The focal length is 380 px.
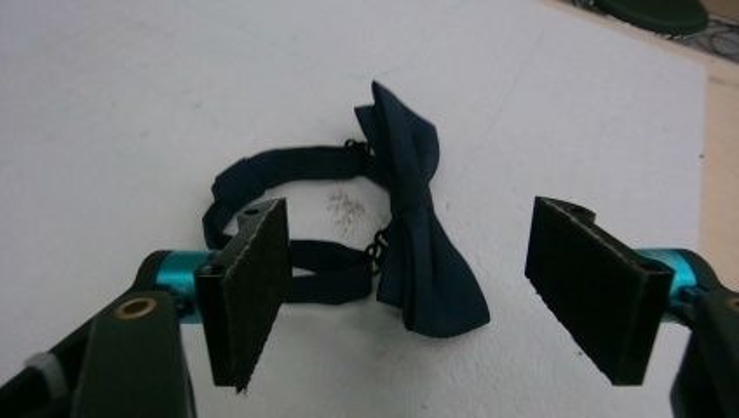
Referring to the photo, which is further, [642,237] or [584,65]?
[584,65]

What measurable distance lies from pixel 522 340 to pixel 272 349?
0.329 feet

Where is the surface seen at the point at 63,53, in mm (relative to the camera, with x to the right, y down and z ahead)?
(-187, -95, 230)

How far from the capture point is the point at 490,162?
0.703 feet

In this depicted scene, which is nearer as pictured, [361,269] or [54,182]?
[361,269]

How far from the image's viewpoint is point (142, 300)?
0.063 metres

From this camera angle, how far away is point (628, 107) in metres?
0.261

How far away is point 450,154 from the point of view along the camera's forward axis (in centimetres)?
21.4

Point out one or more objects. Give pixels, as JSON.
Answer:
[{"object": "bow tie", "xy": [419, 235]}]

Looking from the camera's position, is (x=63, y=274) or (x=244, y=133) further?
(x=244, y=133)

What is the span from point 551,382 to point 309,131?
166mm

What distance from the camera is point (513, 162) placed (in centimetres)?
21.6

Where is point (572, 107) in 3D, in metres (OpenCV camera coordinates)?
(0.137, -0.068, 0.253)

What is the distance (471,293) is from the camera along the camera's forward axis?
153mm

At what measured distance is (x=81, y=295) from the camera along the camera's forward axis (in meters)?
0.147

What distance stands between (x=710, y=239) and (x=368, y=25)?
254 millimetres

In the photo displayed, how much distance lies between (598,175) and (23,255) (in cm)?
28.5

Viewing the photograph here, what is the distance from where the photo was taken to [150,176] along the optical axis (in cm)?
18.3
